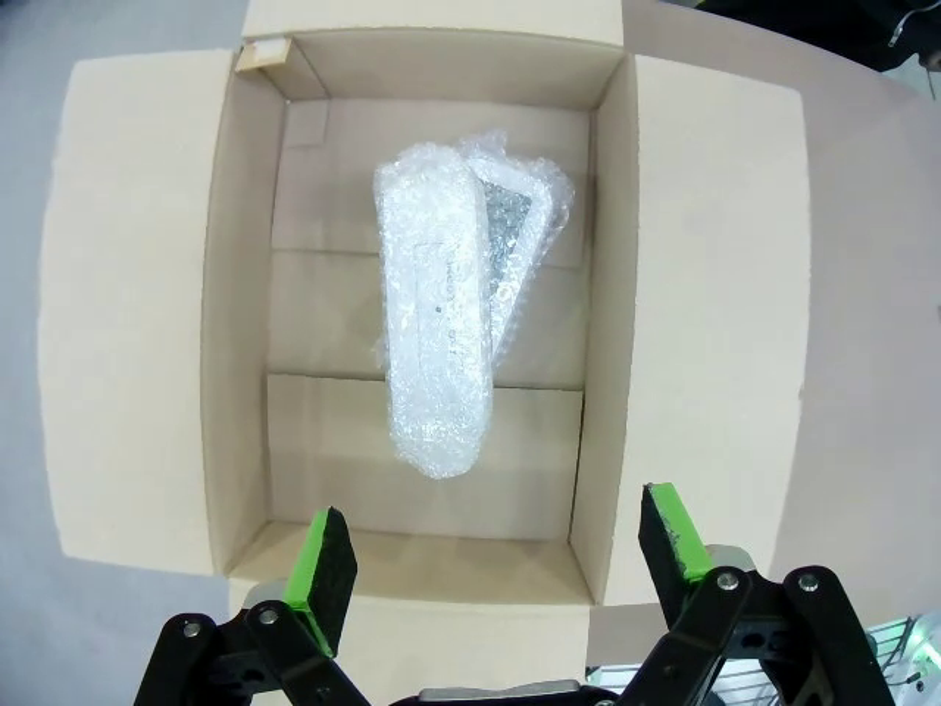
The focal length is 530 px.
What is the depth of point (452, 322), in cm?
26.4
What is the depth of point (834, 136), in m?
0.377
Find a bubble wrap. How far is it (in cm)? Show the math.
Pixel: (430, 194)
Opposite edges: (426, 144), (449, 476)
Apparent size = √((449 − 426)² + (476 − 144)²) = 333 px
Actual size ≈ 17.3 cm
Distance = focal length × actual size ÷ apparent size = 530 × 17.3 ÷ 333 = 27.5 cm
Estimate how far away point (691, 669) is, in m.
0.066
